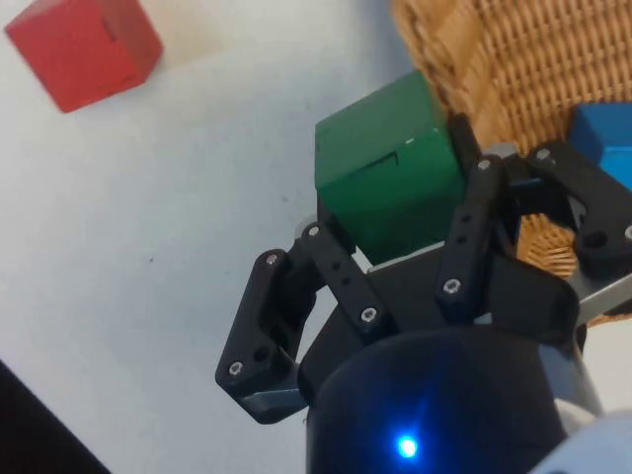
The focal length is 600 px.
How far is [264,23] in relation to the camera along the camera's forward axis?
1.086 feet

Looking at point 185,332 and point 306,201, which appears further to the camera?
point 185,332

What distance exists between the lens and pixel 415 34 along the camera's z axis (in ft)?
0.90

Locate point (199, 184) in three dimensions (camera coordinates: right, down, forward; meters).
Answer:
(-0.078, -0.042, 0.398)

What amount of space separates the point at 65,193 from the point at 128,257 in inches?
2.51

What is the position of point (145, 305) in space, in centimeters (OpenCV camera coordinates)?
(-13.5, 4.5, 47.1)

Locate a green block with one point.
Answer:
(388,179)

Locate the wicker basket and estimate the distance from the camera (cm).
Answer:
[513, 59], 32.7 cm

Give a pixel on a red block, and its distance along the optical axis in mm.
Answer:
[84,47], 285 mm

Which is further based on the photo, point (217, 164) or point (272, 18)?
point (217, 164)

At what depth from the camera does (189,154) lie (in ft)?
1.26

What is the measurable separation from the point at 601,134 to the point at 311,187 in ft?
0.57

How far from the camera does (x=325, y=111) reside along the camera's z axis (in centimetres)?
36.2

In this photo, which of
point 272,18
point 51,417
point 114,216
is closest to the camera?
point 272,18

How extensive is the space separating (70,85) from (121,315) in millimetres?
227

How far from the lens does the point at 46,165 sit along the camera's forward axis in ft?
1.28

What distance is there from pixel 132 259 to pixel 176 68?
15.5cm

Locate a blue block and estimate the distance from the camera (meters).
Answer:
(604, 136), 0.308 meters

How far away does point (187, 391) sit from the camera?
0.54m

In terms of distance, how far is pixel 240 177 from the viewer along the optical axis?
394mm

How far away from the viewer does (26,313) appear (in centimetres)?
48.0
